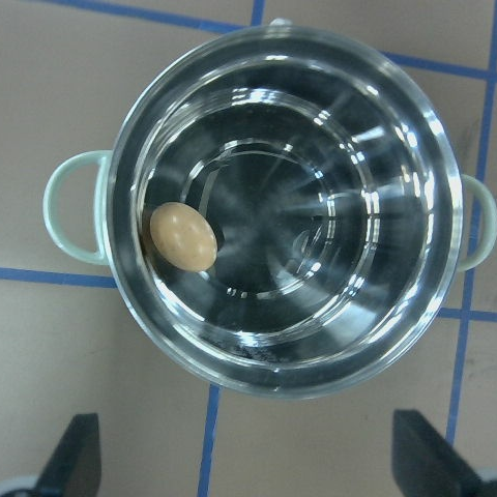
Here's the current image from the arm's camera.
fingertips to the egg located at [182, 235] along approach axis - 19.4 centimeters
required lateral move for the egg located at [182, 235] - left
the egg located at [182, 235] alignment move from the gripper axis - left by 2.9 centimeters, up by 4.8 centimeters
